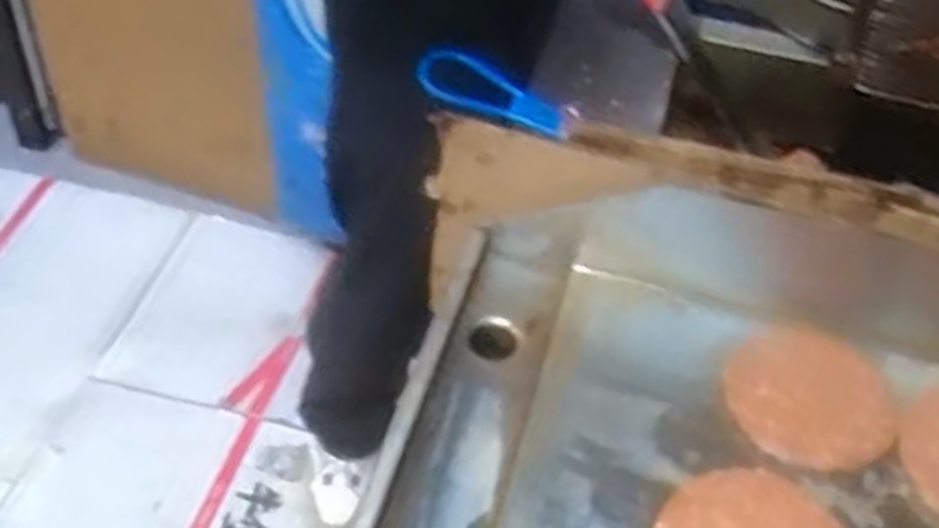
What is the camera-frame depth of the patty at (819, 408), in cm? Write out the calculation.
Edge pixels: (722, 399), (895, 399)
Actual span across the line of sight ≈ 10.2 cm
Apparent span = 895 - 722 = 173 px
Focal length ≈ 1070 px
Depth = focal length × actual span / apparent span = 1070 × 10.2 / 173 = 63.1 cm
